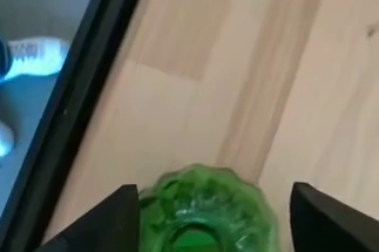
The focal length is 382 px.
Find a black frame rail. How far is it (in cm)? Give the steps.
Location: (74, 120)
Opposite edges: (51, 95), (92, 112)
Size in the image = √((92 − 51)² + (112 − 95)²) = 44 px
Actual size ≈ 2.5 cm
Depth = focal length × actual size ÷ size in the image = 382 × 2.5 ÷ 44 = 21.7 cm
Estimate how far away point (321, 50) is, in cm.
20.2
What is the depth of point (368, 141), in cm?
19.2
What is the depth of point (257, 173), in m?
0.197
